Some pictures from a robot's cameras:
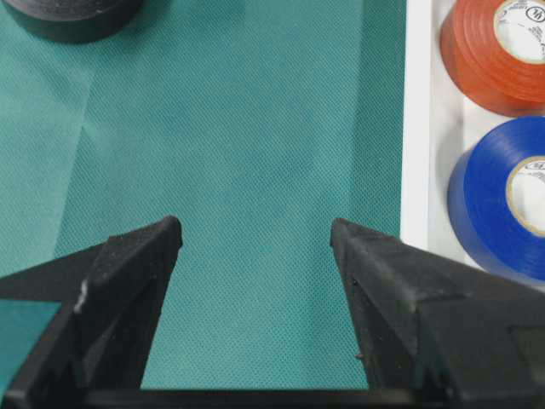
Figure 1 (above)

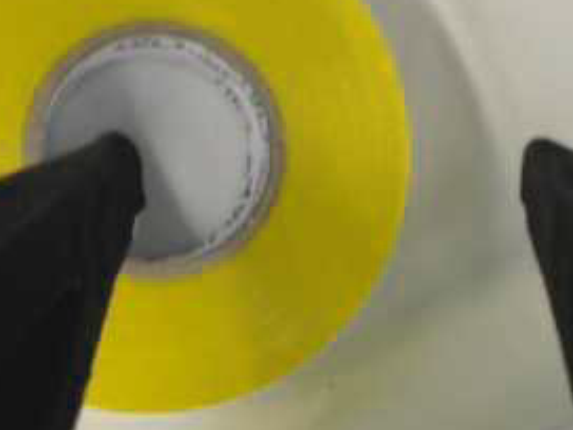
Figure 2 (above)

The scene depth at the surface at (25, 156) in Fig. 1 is 0.248 metres.
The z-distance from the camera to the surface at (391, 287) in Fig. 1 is 0.108 metres.
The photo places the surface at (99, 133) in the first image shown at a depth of 0.254 metres.
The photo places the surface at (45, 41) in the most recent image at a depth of 0.193 metres.
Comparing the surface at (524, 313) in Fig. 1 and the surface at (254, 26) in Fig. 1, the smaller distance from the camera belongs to the surface at (524, 313) in Fig. 1.
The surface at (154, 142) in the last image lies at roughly 0.198 metres from the camera.
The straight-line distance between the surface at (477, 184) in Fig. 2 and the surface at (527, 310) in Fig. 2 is 0.022 metres.
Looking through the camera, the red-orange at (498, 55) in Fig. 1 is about 0.256 metres away.
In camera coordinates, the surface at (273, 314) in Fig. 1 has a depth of 0.239 metres.
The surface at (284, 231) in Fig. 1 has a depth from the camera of 0.249 metres.
